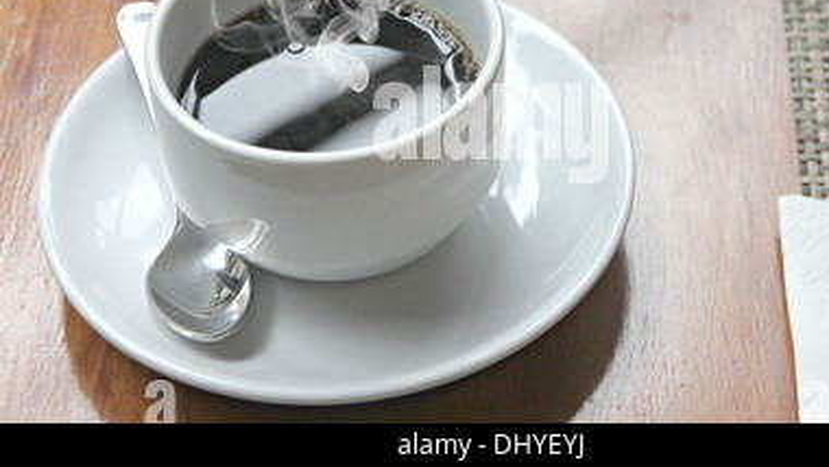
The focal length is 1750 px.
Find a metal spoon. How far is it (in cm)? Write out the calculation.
Pixel: (195, 252)
Opposite edges: (129, 7), (221, 339)
Apparent size = sqrt((221 - 129)^2 + (339 - 7)^2) = 345 px
Real size: about 8.5 cm
Depth = focal length * real size / apparent size = 1750 * 8.5 / 345 = 43.1 cm
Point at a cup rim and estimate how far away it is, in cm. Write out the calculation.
Pixel: (343, 153)
Opposite edges: (147, 66), (505, 40)
Apparent size = sqrt((505 - 147)^2 + (66 - 40)^2) = 359 px
Real size: about 8.6 cm
Depth = focal length * real size / apparent size = 1750 * 8.6 / 359 = 41.9 cm
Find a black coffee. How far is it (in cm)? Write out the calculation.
Pixel: (317, 73)
Opposite edges: (179, 97), (472, 49)
Apparent size = sqrt((472 - 179)^2 + (97 - 49)^2) = 297 px
Real size: about 7.7 cm
Depth = focal length * real size / apparent size = 1750 * 7.7 / 297 = 45.4 cm
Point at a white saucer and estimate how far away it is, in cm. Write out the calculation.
Pixel: (347, 317)
Opposite edges: (51, 260), (614, 252)
Apparent size = sqrt((614 - 51)^2 + (260 - 252)^2) = 563 px
Real size: about 14.1 cm
Depth = focal length * real size / apparent size = 1750 * 14.1 / 563 = 43.8 cm
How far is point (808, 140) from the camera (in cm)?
49.6
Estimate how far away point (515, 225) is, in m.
0.458
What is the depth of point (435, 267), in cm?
44.7
